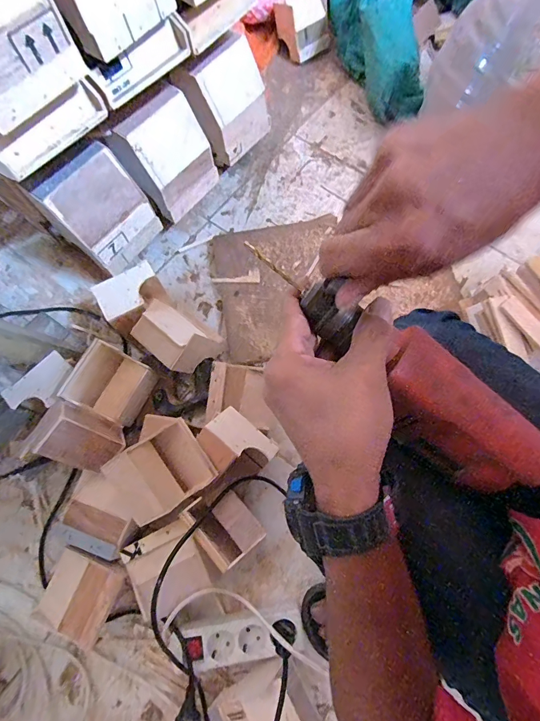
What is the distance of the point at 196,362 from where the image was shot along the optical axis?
0.61 metres

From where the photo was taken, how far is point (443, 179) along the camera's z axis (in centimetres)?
17.1

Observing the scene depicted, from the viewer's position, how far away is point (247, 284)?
2.383 feet

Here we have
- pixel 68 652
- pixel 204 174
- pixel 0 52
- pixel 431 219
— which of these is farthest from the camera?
pixel 204 174

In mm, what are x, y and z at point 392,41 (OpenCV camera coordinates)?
(259, -656, 825)

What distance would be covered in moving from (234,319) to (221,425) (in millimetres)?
240

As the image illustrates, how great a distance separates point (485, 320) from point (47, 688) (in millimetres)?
880

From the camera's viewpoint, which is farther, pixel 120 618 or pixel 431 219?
pixel 120 618

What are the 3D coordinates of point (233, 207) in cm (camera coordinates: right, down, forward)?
(-7.4, -31.6, 82.4)

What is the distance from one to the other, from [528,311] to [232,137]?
2.081 ft

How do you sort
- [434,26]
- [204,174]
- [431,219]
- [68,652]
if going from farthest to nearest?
[434,26] → [204,174] → [68,652] → [431,219]

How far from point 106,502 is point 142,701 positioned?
0.972 feet

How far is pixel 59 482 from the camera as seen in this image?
62.5 cm

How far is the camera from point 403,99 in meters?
0.85

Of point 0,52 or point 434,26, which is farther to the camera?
point 434,26

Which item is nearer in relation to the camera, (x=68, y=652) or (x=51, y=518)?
(x=68, y=652)

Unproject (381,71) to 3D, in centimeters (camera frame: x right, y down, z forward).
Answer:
(24.7, -62.0, 85.8)

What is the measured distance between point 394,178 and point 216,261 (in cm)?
62.6

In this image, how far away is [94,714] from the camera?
0.49m

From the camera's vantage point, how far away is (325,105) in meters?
0.93

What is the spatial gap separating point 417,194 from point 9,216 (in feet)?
2.94

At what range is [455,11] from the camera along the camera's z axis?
904mm

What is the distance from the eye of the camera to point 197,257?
77.8 cm
